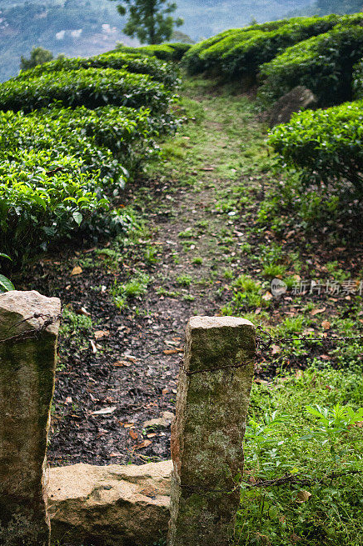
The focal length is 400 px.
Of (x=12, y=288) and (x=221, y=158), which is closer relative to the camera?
(x=12, y=288)

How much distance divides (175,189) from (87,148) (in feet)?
7.25

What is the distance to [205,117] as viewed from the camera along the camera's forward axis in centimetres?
1044

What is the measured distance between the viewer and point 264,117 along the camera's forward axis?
9.94m

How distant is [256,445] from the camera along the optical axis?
206cm

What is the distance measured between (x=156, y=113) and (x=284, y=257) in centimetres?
424

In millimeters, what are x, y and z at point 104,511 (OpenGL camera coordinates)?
(-386, -1193, -1982)

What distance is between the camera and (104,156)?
502 cm

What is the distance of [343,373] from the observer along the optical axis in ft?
10.8

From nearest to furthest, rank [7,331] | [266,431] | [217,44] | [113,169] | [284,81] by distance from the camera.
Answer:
1. [7,331]
2. [266,431]
3. [113,169]
4. [284,81]
5. [217,44]

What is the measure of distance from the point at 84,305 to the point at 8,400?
259cm

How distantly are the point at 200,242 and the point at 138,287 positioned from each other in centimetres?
147

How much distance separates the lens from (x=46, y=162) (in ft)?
13.6

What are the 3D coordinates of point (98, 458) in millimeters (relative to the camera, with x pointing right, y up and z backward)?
(-556, -1241, -2666)

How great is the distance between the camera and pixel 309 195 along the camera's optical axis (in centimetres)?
557

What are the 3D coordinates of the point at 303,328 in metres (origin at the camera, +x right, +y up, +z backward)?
(1.19, -0.54, -3.92)

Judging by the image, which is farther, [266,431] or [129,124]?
[129,124]

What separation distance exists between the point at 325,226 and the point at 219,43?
11.1 metres

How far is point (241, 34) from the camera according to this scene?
543 inches

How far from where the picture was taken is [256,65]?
12226 mm

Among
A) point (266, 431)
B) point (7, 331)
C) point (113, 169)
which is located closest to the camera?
point (7, 331)

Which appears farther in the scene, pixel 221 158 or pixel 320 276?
pixel 221 158

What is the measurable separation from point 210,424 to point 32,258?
264cm
